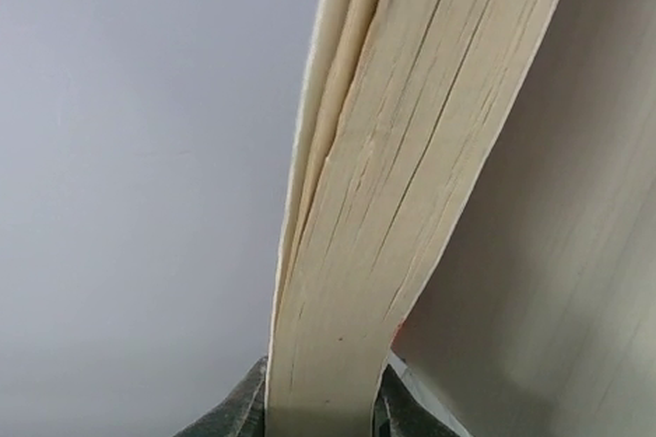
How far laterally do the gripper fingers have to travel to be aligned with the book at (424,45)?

right 1.7 centimetres

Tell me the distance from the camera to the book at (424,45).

approximately 8.6 centimetres

